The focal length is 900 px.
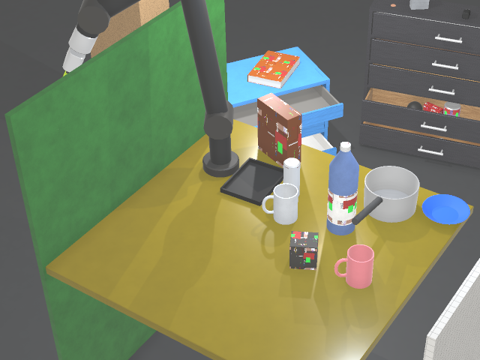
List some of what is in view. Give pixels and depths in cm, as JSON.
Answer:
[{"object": "plate", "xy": [445, 209], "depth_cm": 284.5}, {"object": "mug", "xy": [283, 204], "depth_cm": 276.2}]

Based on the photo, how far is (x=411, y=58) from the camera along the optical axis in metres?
4.029

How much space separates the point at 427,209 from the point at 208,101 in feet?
2.514

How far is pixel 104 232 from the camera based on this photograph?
9.200 feet

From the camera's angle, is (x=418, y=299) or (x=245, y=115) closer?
(x=418, y=299)

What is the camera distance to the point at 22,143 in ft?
7.946

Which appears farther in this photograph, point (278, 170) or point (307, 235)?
point (278, 170)

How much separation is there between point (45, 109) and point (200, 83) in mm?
565

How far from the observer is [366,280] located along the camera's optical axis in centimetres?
256.7

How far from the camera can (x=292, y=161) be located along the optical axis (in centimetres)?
284.6

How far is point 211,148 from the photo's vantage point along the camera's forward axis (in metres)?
2.980

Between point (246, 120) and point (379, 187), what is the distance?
1051 millimetres

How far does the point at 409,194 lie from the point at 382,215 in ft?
0.509

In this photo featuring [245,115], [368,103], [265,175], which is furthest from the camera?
[368,103]

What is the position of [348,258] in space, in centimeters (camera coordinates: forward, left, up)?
(254.5, -30.6, -22.1)

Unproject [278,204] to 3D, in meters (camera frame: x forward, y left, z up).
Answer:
(2.771, -0.119, -0.075)

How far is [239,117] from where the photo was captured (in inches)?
152.10

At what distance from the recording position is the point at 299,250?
8.554 ft
